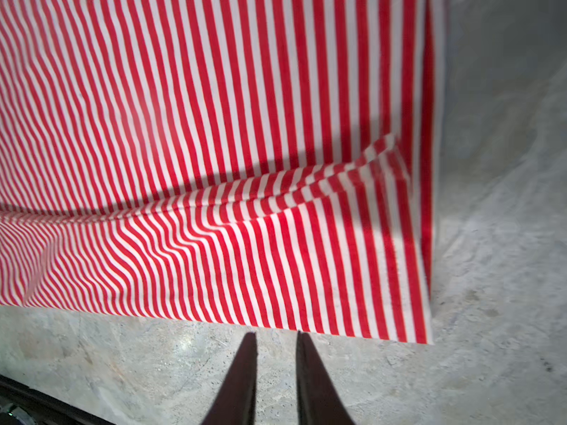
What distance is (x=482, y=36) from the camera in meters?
0.099

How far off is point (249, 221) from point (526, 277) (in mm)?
146

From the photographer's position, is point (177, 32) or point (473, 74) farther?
point (177, 32)

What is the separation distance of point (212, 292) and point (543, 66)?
0.206 metres

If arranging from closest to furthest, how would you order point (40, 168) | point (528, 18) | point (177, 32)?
point (528, 18), point (177, 32), point (40, 168)

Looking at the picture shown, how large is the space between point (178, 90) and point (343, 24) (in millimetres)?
95

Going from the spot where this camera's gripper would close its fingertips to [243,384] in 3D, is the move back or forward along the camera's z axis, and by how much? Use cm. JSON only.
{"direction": "back", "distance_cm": 2.6}

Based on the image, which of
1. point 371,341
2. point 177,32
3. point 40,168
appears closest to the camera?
point 177,32

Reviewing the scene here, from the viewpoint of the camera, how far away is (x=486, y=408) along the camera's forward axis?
0.152m

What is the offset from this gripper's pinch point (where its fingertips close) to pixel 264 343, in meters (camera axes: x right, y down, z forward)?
(-0.010, 0.045, 0.089)

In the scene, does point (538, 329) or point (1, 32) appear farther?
point (1, 32)

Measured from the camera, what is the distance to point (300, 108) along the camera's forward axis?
0.124m

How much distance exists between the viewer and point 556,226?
113 millimetres

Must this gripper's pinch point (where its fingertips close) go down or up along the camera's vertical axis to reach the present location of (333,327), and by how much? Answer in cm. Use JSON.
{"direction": "down", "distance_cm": 2.2}

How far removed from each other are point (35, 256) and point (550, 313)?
0.393 m

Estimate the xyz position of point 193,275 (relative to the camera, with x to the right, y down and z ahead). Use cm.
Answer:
(-6.8, 4.4, 17.9)

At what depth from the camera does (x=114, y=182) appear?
0.173 meters

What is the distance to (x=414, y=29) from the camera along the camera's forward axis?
0.103 metres

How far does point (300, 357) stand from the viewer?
7.7 centimetres

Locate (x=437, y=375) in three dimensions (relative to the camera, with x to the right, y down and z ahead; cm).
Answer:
(9.5, 9.5, 15.3)

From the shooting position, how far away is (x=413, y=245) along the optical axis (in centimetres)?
13.1

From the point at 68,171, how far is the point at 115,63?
0.314 feet

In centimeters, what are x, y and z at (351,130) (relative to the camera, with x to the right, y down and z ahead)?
(3.4, -3.9, 12.2)

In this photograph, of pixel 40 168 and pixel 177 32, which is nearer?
pixel 177 32

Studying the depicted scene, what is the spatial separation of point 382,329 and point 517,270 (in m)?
0.074

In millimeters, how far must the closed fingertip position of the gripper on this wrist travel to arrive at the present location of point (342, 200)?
76

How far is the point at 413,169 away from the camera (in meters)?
0.120
